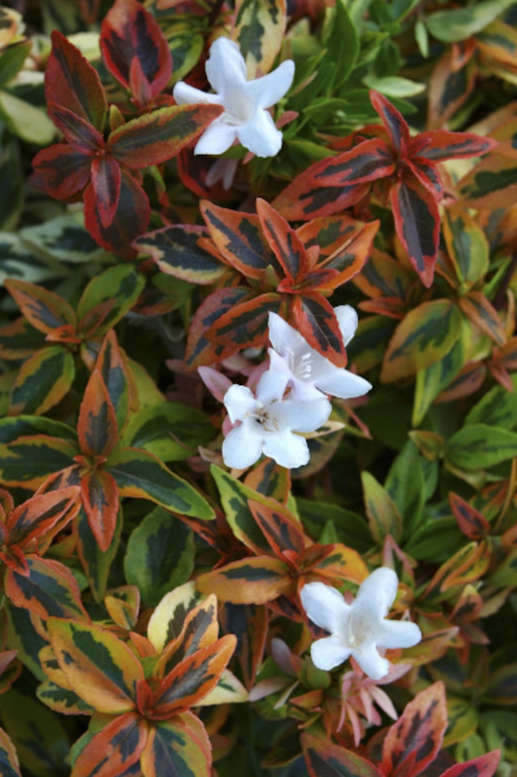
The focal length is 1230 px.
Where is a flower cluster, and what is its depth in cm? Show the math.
Position in the image: (288, 397)
Opposite edges: (235, 467), (353, 310)
Span in the image = sqrt((353 - 235)^2 + (467 - 310)^2) = 196 px
True span ≈ 3.7 cm
Depth = focal length * true span / span in the image = 1230 * 3.7 / 196 = 23.2 cm
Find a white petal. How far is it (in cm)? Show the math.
Position in the image: (301, 414)
Opposite edges: (269, 415), (331, 411)
Span in the image = sqrt((331 - 269)^2 + (415 - 411)^2) = 62 px
True span ≈ 1.2 cm
Depth = focal length * true span / span in the image = 1230 * 1.2 / 62 = 23.8 cm
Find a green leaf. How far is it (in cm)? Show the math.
Position in the image: (156, 482)
Opposite edges: (109, 457), (213, 516)
Span in the image = sqrt((213 - 109)^2 + (516 - 457)^2) = 120 px
True span ≈ 2.4 cm
Depth = focal length * true span / span in the image = 1230 * 2.4 / 120 = 24.6 cm
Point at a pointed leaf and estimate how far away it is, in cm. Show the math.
Position in the image: (336, 181)
Opposite edges: (279, 212), (390, 151)
Span in the image = sqrt((390 - 279)^2 + (212 - 151)^2) = 127 px
True span ≈ 2.6 cm
Depth = focal length * true span / span in the image = 1230 * 2.6 / 127 = 25.2 cm
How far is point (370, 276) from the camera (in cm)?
28.8
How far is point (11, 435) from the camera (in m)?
0.260
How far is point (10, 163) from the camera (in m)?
0.316
